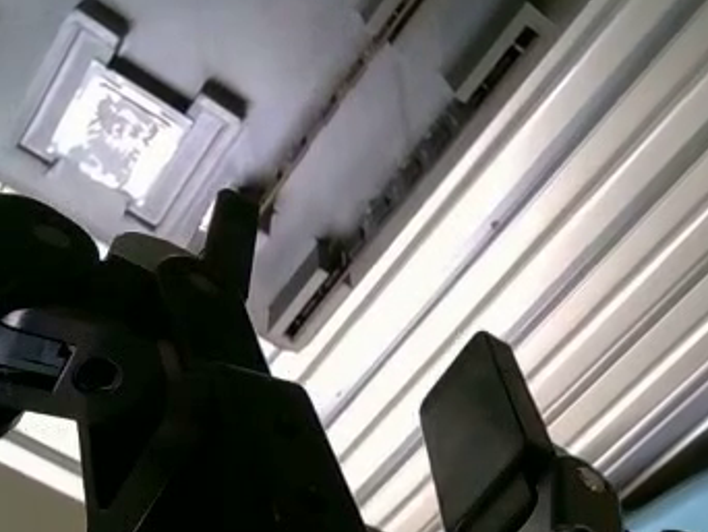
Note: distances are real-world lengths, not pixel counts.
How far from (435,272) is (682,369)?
0.12 meters

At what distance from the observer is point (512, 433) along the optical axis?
130 millimetres

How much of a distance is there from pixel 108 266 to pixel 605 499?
7.8 cm

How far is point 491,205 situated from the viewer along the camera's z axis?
31.3cm

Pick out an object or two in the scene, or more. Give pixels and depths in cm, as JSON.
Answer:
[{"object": "ram", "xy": [344, 102], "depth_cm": 28.7}]

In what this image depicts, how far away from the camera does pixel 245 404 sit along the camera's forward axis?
0.289 ft

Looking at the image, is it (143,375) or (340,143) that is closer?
(143,375)

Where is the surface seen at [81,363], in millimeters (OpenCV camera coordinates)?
(-33, 12, 98)

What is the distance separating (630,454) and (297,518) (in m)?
0.33

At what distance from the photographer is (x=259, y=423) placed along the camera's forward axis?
8.6 centimetres

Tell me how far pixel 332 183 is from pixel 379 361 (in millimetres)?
84

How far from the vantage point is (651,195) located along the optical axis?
0.31 meters

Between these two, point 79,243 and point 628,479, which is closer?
point 79,243

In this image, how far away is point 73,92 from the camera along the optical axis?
0.897 ft

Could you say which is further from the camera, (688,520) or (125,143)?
(688,520)

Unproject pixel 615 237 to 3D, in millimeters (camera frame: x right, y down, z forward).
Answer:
(100, -11, 321)

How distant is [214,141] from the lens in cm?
28.4

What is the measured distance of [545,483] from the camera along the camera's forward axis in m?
0.12
